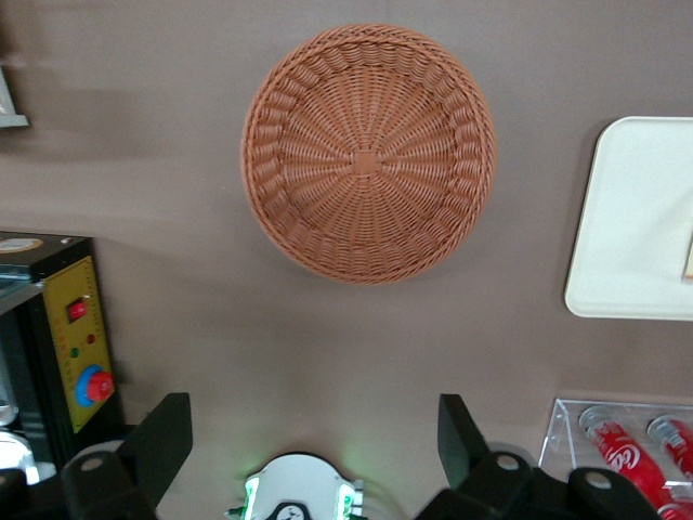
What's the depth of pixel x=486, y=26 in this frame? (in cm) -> About 47.6 cm
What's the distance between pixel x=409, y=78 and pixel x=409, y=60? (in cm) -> About 2.9 cm
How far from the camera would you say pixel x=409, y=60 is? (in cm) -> About 45.9 cm
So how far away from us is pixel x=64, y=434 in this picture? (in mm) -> About 557 mm
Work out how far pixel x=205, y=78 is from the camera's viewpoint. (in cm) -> About 51.0 cm
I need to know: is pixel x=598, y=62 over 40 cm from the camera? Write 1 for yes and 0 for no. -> 1
